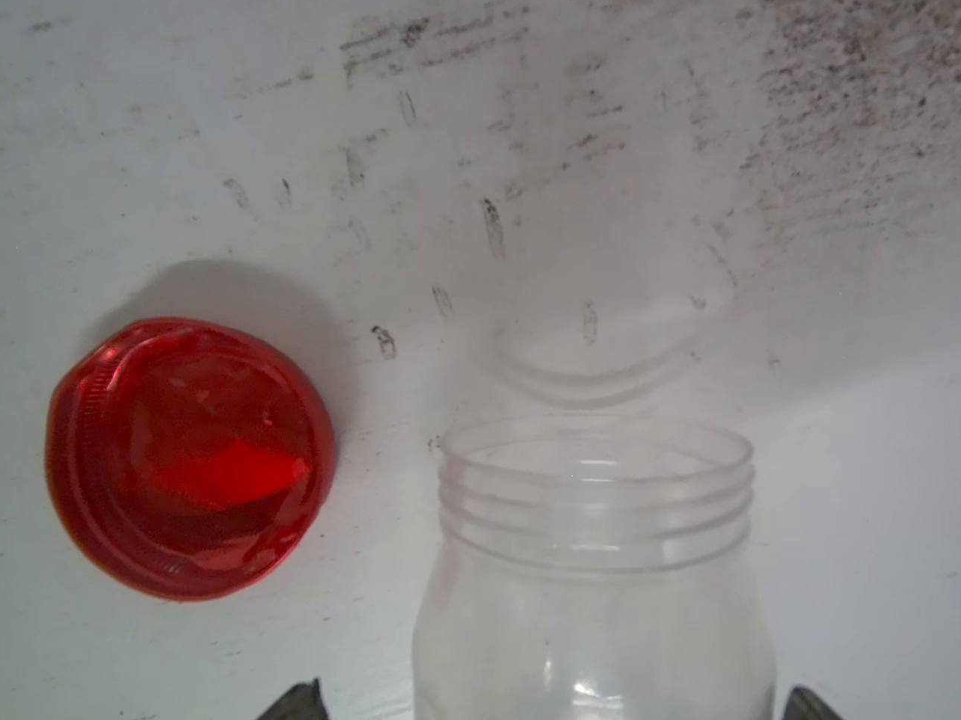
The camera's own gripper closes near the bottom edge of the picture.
1. Project the fingertip-to-red lid vector onto the approach axis: how long is it?
5.1 centimetres
2. Lateral offset, tool tip to the red lid?
left: 9.3 centimetres
3. wrist cam: the red lid above or below the jaws' center line, how far
up: 2.9 centimetres
